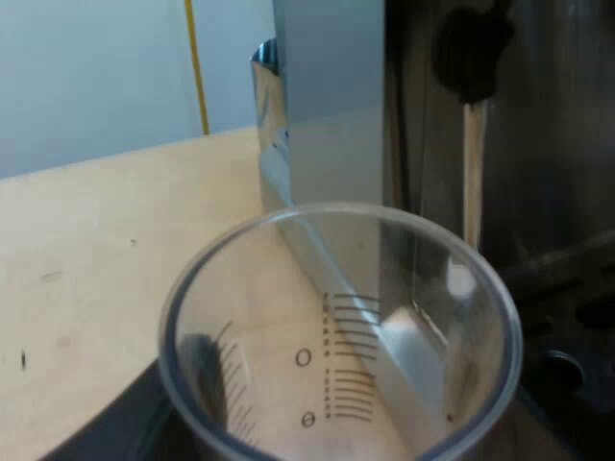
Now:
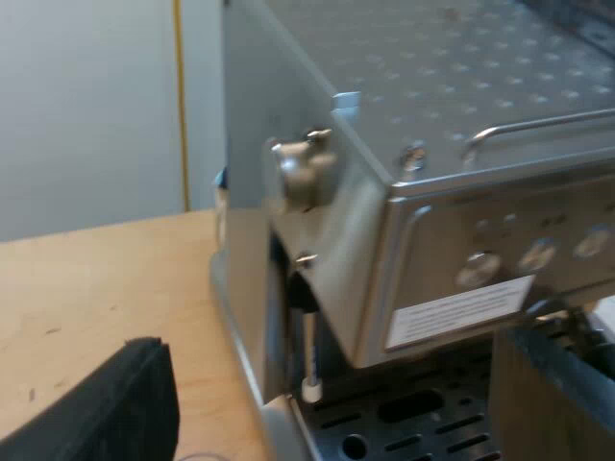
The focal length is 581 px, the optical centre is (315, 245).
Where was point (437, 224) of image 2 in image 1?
out of view
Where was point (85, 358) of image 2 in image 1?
[97, 306]
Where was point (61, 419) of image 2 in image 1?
on the gripper
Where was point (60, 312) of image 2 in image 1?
[59, 253]
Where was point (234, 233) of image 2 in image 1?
[303, 59]
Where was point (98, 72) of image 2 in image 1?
[100, 25]
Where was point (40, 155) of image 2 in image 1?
[44, 132]
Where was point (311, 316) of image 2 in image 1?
[477, 113]
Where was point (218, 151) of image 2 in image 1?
[245, 115]
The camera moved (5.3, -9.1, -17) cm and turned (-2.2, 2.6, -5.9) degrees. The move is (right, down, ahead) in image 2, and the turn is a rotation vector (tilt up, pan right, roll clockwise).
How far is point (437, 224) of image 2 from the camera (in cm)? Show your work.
In image 1: out of view, so can't triangulate
Depth by eye ≈ 21.2 cm
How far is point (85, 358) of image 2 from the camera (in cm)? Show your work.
In image 1: (97, 306)
Lens distortion: small
With the camera's turn undone = (97, 306) rotated by (2.2, -2.6, 5.9) degrees = (63, 260)
Parallax in y = 260 − 358 = -98 px
Pixels from centre = 260 − 245 = 15 px
Depth = (focal length × move down − pixels from centre × move ahead) ÷ parallax = (581 × (-9.1) − 15 × (-17)) ÷ (-98) = (-5287.1 − (-255)) ÷ (-98) = -5032.1 ÷ (-98) = 51.3 cm
